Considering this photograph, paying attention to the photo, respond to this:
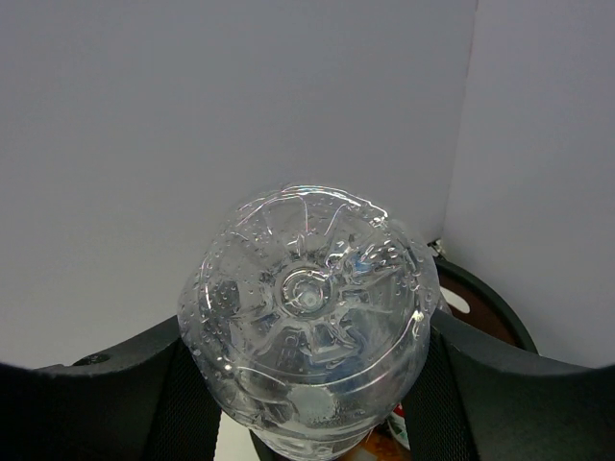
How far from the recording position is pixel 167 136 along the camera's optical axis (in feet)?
1.047

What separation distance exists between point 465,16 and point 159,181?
34.9 cm

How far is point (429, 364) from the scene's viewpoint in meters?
0.097

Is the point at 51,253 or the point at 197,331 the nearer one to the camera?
the point at 197,331

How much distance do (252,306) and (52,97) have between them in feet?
0.856

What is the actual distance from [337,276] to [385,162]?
37.7 cm

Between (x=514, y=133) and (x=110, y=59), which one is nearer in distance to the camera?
(x=110, y=59)

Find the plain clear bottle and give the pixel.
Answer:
(307, 307)

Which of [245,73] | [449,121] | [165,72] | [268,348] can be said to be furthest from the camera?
[449,121]

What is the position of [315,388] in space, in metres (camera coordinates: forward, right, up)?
(0.088, 0.000, -0.035)

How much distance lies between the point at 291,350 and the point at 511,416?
0.051m

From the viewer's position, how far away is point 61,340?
397mm

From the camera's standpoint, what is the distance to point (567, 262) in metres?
0.420

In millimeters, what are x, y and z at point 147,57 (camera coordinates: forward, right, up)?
(277, -124, 133)

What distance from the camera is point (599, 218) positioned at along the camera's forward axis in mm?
363

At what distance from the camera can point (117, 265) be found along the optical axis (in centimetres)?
37.4

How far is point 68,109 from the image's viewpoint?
273 mm

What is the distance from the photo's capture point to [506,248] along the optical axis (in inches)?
19.72
